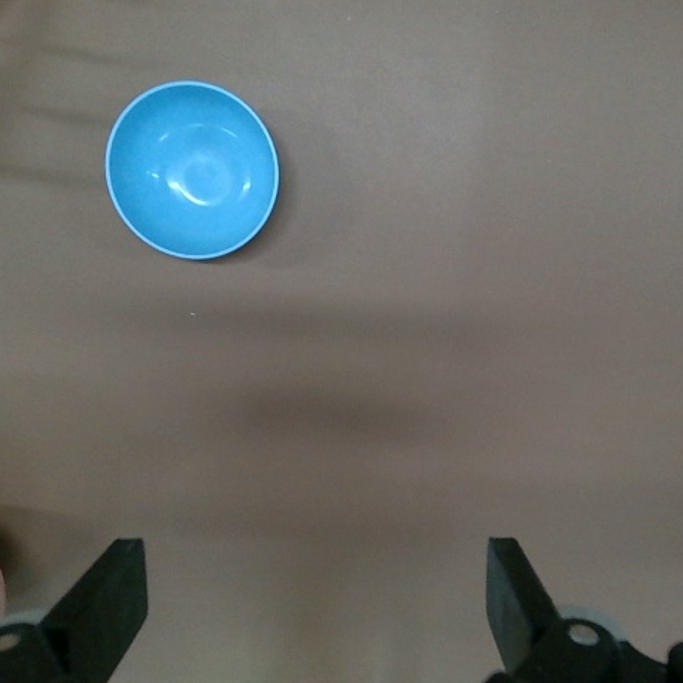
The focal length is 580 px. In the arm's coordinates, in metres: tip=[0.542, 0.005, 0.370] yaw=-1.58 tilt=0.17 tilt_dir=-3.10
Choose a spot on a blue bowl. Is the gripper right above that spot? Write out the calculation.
Blue bowl: pixel (193, 169)
Going straight down, the gripper lands at: (339, 294)
Offset right in the image ≈ -0.122 m
Offset up in the image ≈ 0.113 m
Image right, in the arm's axes = (cos(yaw), sin(yaw)) = (cos(-1.58), sin(-1.58)) = (-0.009, -1.000)
Image up, in the arm's axes = (-sin(yaw), cos(yaw)) = (1.000, -0.009)
Move = offset right × image right + offset up × image up = -0.122 × (-0.009, -1.000) + 0.113 × (1.000, -0.009) = (0.114, 0.121) m
New position = tip + move = (0.542, 0.005) + (0.114, 0.121) = (0.656, 0.126) m
Distance to move = √(0.114² + 0.121²) = 0.166 m
Lined up (within 0.02 m)? 0.166 ≥ 0.02, so no
